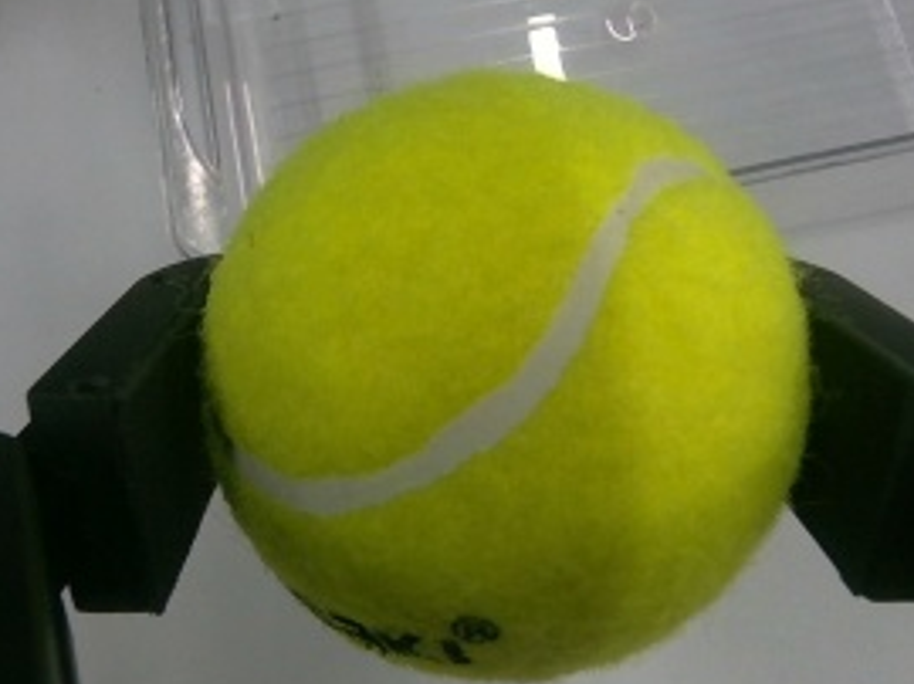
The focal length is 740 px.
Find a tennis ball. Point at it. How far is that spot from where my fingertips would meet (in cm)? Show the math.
Where the fingertips would meet: at (487, 360), depth ≈ 11.2 cm
Tennis ball: at (506, 336), depth ≈ 6.4 cm
Forward = object depth - fingertip depth = 6.4 - 11.2 = -4.8 cm
Right of the fingertips ≈ -0.2 cm
Down from the fingertips ≈ -0.5 cm
Total distance = √(forward² + right² + down²) = √((-4.8)² + (-0.2)² + (-0.5)²) = 4.8 cm
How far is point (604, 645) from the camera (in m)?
0.070
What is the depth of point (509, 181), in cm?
6.9
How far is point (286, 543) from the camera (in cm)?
7.4
